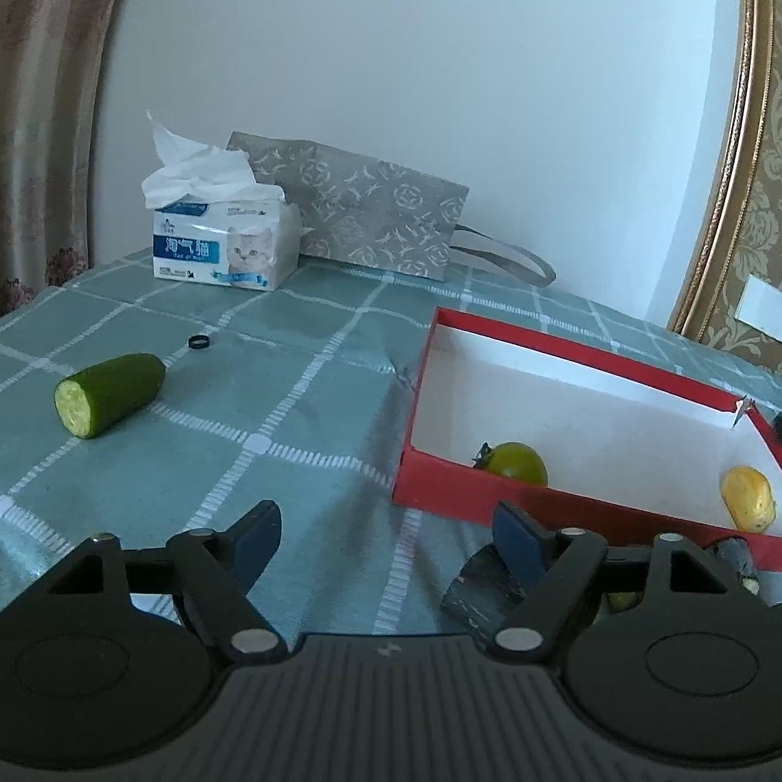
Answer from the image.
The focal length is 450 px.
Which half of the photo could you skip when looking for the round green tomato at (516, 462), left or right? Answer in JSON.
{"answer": "left"}

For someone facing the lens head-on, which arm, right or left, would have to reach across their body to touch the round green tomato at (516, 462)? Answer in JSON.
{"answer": "right"}

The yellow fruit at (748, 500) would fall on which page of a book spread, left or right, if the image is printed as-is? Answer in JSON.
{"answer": "right"}

